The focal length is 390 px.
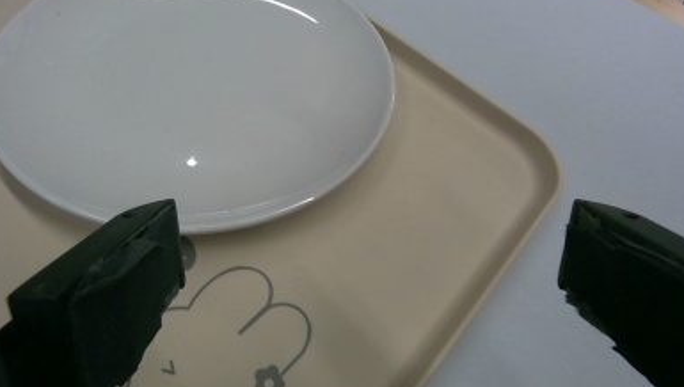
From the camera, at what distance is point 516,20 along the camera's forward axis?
301mm

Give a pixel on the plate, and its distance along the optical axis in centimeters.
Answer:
[183, 91], 20.9 centimeters

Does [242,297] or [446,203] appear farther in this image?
[446,203]

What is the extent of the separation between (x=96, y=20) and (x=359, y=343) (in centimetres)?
23.0

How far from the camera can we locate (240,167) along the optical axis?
190mm

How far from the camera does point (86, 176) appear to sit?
17.6 cm

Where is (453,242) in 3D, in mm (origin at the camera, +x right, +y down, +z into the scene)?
(54, 23, 187)

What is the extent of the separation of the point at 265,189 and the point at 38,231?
9.7 cm

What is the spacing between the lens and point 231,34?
0.237 m

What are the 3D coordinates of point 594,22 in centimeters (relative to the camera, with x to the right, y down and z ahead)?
(20.9, -14.2, 31.9)

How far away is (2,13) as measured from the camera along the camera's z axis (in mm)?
221

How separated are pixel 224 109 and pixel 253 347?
12.3cm

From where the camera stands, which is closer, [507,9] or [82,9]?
[82,9]

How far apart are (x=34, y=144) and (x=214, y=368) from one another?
5.28 inches

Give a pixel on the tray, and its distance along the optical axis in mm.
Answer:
(441, 197), 199 mm

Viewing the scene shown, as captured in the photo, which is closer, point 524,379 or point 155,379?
point 155,379

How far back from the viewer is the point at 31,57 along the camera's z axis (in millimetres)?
196

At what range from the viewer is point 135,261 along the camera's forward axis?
0.225 feet

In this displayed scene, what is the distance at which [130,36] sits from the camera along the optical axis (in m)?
0.225
